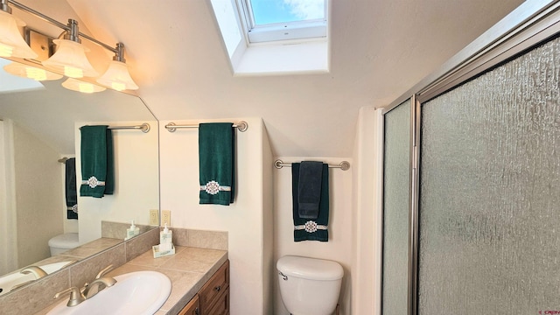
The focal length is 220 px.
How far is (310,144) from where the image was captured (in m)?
1.66

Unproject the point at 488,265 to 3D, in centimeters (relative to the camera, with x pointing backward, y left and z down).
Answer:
(-44, -43, 22)

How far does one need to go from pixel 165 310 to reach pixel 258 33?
1500mm

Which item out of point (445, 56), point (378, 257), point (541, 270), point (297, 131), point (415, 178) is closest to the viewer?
point (541, 270)

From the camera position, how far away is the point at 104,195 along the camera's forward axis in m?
1.36

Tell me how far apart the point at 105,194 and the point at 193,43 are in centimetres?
109

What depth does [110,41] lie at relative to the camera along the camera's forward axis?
1.15 metres

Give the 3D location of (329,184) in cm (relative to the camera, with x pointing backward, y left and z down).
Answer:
(-178, -41, 22)

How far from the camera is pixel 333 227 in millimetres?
1820

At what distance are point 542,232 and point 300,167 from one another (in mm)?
1419

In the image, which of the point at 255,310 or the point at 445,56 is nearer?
the point at 445,56

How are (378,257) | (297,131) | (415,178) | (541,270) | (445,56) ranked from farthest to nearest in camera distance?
1. (297,131)
2. (378,257)
3. (445,56)
4. (415,178)
5. (541,270)

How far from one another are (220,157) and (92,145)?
75 cm

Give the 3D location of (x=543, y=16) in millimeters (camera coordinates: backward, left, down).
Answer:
(-319, -391, -209)

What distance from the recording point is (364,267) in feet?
4.54

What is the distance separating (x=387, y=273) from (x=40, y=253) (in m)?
1.72

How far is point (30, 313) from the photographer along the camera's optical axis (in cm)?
89

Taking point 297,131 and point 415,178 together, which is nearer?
point 415,178

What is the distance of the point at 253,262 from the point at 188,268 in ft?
1.48

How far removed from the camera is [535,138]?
1.15 ft

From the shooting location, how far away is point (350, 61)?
3.54 feet

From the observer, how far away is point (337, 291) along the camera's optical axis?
158cm

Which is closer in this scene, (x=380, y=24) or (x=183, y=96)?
(x=380, y=24)
